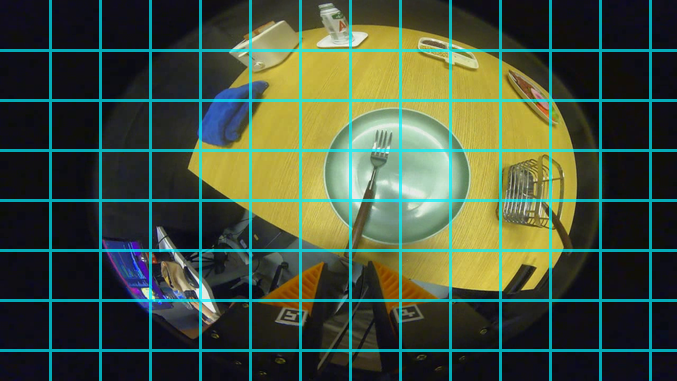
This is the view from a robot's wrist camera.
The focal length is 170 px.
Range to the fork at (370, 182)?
9.4 inches.
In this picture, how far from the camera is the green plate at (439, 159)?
8.7 inches.
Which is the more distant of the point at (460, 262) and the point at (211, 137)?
The point at (211, 137).
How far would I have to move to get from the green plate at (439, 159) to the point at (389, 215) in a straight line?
4.8 inches.
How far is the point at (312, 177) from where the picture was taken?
10.9 inches.
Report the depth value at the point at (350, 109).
10.6 inches.
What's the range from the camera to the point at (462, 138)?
8.4 inches.
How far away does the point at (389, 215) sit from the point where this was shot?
9.2 inches.
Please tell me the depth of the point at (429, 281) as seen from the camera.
8.4 inches.
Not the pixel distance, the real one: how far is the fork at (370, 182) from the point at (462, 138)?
6.9 inches.
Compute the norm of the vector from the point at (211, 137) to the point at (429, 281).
21.8 inches.
